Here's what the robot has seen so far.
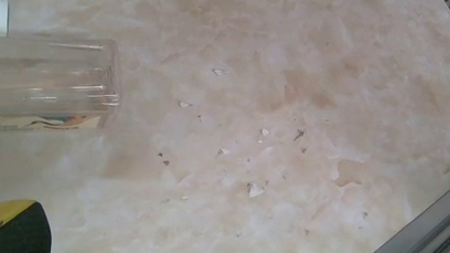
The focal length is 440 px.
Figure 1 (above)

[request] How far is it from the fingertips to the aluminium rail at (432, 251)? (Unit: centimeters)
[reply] 42.1cm.
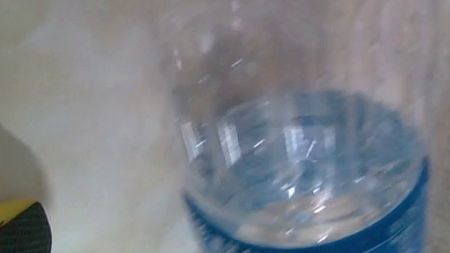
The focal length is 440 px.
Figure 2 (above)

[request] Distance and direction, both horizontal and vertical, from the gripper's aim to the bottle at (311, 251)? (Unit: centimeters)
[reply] Right: 1.0cm and down: 0.3cm.
